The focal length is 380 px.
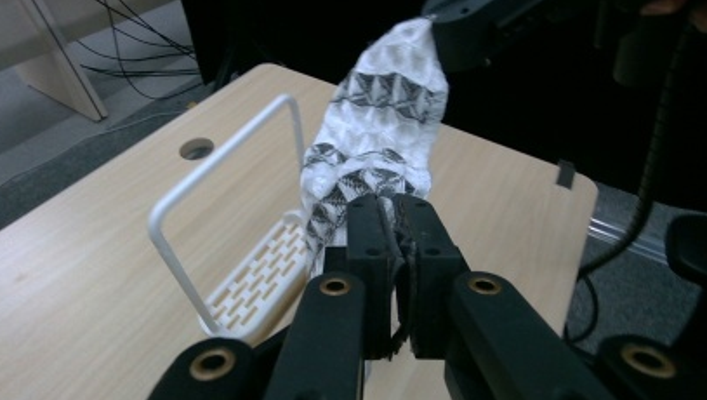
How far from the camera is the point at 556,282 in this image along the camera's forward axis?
1.351ft

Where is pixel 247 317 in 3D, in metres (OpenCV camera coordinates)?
(-0.103, 0.114, 0.368)

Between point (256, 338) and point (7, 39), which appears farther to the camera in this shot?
point (7, 39)

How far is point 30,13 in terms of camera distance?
126.4cm

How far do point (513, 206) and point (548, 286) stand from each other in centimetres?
11.4

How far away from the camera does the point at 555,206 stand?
0.48 m

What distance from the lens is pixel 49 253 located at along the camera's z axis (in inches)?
16.88

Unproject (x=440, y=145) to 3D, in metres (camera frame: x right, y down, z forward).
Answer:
(0.129, -0.081, 0.558)

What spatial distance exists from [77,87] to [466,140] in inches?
64.46

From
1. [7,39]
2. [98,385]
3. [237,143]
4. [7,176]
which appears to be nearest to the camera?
[237,143]

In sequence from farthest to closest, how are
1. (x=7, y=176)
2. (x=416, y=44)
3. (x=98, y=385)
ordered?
(x=7, y=176) → (x=98, y=385) → (x=416, y=44)

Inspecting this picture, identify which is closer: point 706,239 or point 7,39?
point 706,239

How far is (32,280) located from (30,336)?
0.227ft

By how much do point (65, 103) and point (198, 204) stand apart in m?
1.68

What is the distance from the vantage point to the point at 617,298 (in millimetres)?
1068

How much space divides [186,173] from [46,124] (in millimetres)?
1551

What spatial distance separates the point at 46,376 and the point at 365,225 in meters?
0.41

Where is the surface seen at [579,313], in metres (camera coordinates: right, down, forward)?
(0.626, 0.316, 1.035)

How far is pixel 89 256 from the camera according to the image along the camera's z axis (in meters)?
0.43

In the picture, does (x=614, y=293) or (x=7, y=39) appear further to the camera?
(x=7, y=39)

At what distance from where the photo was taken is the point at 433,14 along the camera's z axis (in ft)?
0.46

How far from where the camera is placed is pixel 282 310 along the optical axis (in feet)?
1.25

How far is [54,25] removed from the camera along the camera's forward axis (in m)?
1.33
